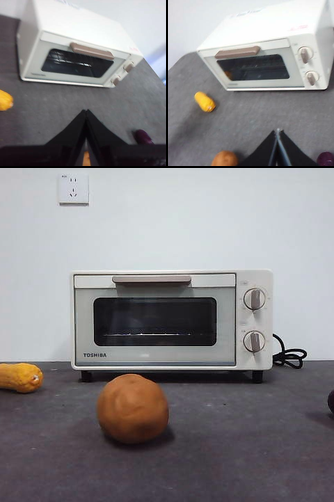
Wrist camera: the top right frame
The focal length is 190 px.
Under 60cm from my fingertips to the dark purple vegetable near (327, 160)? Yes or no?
Yes
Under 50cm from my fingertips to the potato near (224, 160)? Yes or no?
Yes
